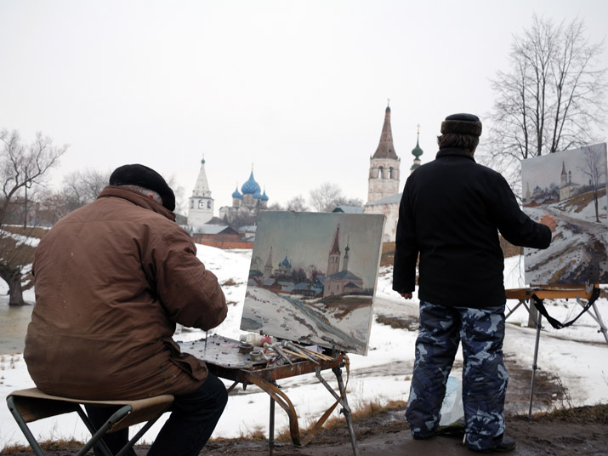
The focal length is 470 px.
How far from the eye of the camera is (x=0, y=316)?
1815 centimetres

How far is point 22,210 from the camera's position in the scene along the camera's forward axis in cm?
2423

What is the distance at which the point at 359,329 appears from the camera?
312cm

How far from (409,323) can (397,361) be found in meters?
4.05

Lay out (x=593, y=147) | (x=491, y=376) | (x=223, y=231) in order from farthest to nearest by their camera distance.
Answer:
(x=223, y=231) → (x=593, y=147) → (x=491, y=376)

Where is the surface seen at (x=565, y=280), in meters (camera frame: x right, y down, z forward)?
(2.29, 0.46, 4.16)

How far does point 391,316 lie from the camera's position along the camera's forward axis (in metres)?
13.4

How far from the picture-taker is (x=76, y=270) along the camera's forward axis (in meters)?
2.02

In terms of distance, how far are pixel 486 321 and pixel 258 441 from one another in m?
2.36

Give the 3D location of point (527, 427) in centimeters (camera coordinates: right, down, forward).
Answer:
(167, 149, 354)

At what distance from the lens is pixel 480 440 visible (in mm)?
2875

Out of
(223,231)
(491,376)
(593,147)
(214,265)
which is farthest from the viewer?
(223,231)

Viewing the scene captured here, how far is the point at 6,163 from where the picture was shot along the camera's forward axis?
23628mm

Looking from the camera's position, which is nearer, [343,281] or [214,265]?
[343,281]

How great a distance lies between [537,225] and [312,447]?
224 cm

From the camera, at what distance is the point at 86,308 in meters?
1.97

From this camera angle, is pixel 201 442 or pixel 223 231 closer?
pixel 201 442

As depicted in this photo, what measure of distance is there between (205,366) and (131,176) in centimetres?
103

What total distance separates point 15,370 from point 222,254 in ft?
58.2

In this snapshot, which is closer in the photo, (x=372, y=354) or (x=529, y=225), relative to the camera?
(x=529, y=225)

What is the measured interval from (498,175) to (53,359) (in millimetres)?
2633

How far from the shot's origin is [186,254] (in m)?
2.11

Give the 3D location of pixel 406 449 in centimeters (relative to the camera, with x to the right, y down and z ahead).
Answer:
(65, 141, 300)
